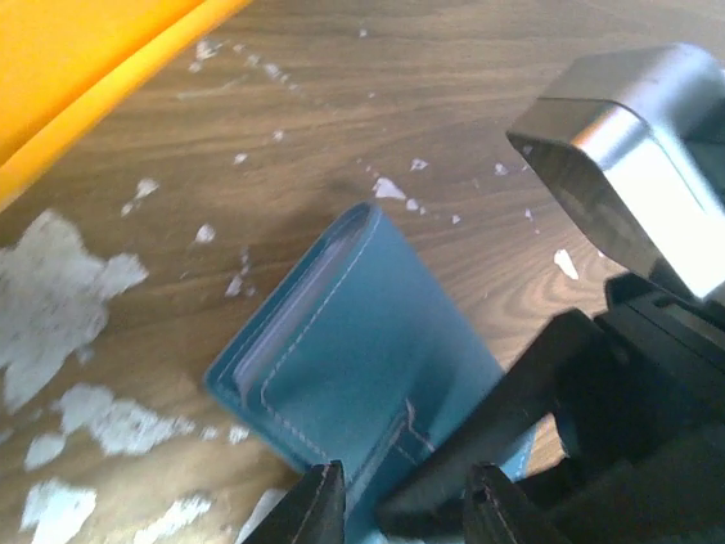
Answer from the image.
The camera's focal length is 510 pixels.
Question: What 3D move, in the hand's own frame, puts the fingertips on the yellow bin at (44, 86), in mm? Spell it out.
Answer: Left: sixty-one millimetres, up: seventy millimetres, forward: twenty-one millimetres.

